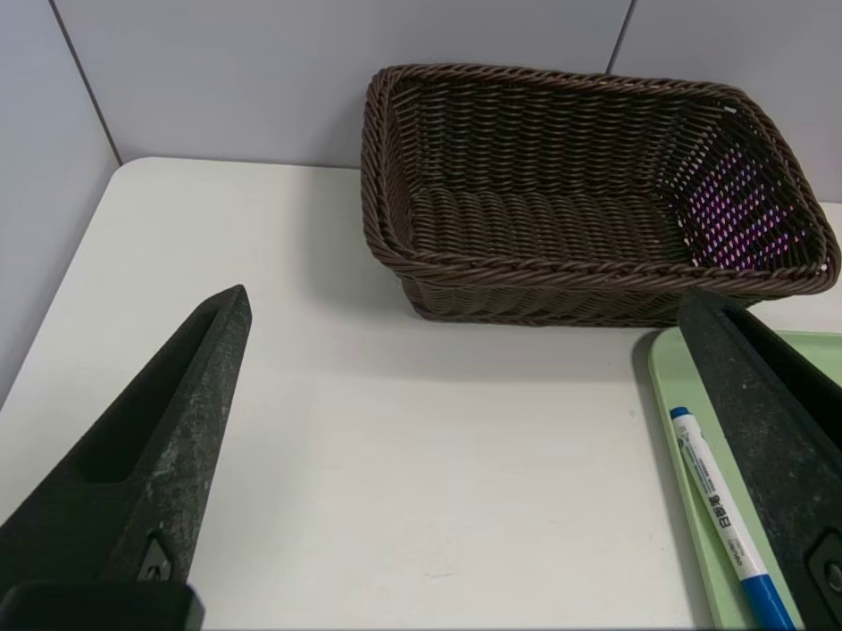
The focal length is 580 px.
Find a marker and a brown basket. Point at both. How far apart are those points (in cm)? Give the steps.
Marker: pixel (769, 610), depth ≈ 30.7 cm
Brown basket: pixel (574, 193), depth ≈ 50.0 cm
Gap across the image ≈ 27.1 cm
Depth gap = 50.0 - 30.7 = 19.3 cm
Distance = √(gap across the image² + depth gap²) = √(27.1² + 19.3²) = 33.3 cm
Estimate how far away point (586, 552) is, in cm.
33.3
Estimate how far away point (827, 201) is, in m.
0.54
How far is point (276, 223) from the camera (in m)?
0.47
